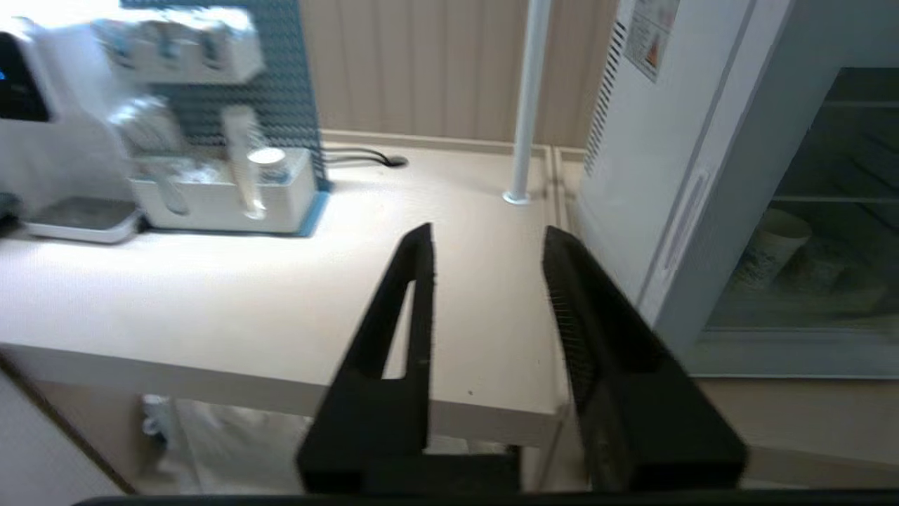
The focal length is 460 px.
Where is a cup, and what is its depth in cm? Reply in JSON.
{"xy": [773, 245], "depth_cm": 60.2}
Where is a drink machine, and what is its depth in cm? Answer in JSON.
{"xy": [42, 140], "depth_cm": 78.6}
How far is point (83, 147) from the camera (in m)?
0.79
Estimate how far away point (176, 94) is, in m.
0.84
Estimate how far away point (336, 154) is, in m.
1.02
